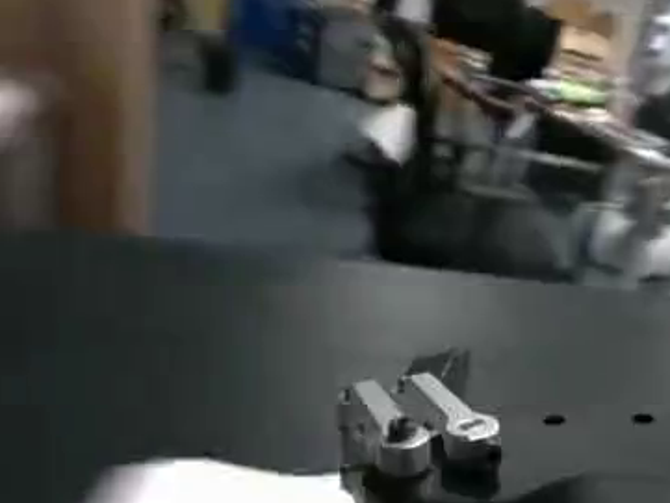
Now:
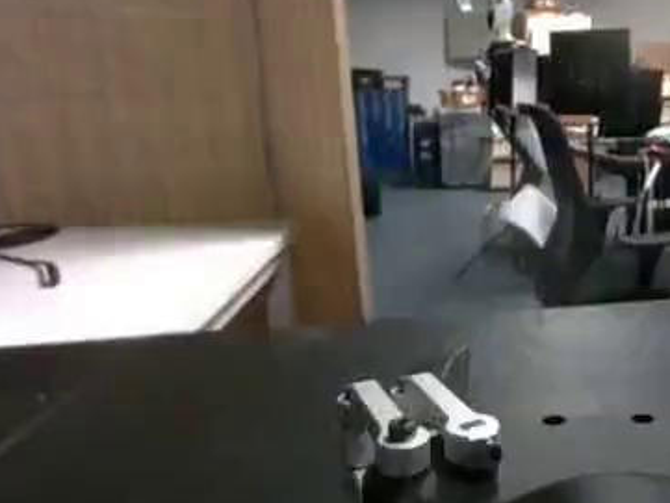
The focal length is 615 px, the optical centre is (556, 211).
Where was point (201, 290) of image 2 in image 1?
out of view
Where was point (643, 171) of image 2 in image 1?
[510, 119]
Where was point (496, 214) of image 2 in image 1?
[359, 125]
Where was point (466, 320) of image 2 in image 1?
[197, 247]
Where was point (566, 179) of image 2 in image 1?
[423, 108]
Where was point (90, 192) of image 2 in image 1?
out of view
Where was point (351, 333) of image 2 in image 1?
[32, 235]
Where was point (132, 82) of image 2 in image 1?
out of view
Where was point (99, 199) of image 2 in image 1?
out of view
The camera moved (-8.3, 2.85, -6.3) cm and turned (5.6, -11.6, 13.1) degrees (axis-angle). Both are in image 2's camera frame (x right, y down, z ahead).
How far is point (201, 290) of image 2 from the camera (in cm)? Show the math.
In image 1: out of view, so can't triangulate
Depth ≈ 76.6 cm
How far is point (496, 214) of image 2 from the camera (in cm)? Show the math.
In image 1: (359, 125)
Lens distortion: small
Without the rotation = (359, 125) rotated by (-5.6, 11.6, -13.1) degrees = (483, 218)
Shift in x = 483 - 496 = -13 px
Pixels from centre = 483 - 556 = -73 px
Depth = (focal length * move right - pixels from centre * move ahead) / shift = (615 * (-8.3) - (-73) * (-6.3)) / (-13) = (-5104.5 - 459.9) / (-13) = -5564.4 / (-13) = 428.0 cm
